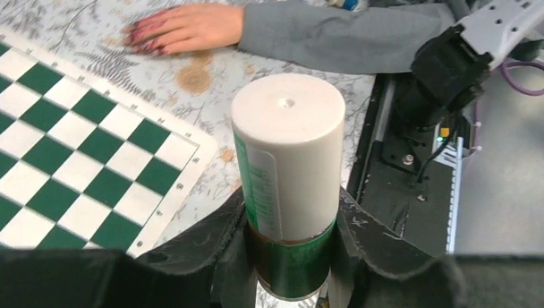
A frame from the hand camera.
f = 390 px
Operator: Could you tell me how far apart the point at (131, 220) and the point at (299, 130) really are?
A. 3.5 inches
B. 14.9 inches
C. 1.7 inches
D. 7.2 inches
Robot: B
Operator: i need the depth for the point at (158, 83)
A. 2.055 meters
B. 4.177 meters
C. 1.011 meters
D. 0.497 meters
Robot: D
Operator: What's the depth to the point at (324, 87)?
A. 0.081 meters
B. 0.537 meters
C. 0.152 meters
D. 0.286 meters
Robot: A
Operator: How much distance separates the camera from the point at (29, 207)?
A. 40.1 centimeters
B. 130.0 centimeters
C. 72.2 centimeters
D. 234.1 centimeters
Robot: A
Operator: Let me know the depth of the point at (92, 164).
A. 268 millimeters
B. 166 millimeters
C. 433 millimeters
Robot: C
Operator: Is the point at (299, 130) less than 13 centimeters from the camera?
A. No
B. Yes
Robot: B
